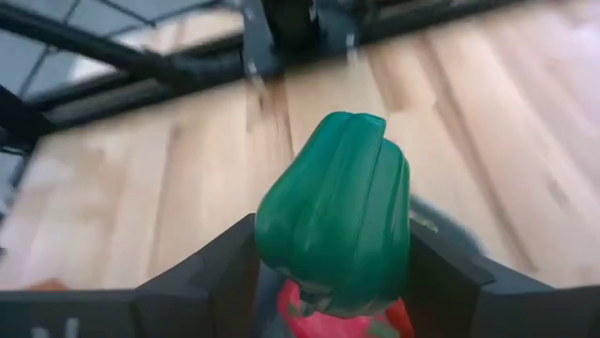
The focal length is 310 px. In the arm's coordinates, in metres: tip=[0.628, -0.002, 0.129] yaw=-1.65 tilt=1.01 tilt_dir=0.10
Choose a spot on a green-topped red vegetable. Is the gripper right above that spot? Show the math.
Green-topped red vegetable: at (335, 218)
Going straight down, the gripper lands at: (327, 223)
Offset right in the picture ≈ 0.007 m
Offset up in the picture ≈ -0.015 m
Picture right, in the arm's axes = (cos(yaw), sin(yaw)) = (cos(-1.65), sin(-1.65)) = (-0.079, -0.997)
Picture up, in the arm's axes = (-sin(yaw), cos(yaw)) = (0.997, -0.079)
Move = offset right · picture right + offset up · picture up = 0.007 · (-0.079, -0.997) + (-0.015) · (0.997, -0.079) = (-0.016, -0.006) m
Goal = tip + move = (0.628, -0.002) + (-0.016, -0.006) = (0.612, -0.008) m
Distance to move = √((-0.016)² + (-0.006)²) = 0.017 m
Lined up (within 0.02 m)? 0.017 < 0.02, so yes
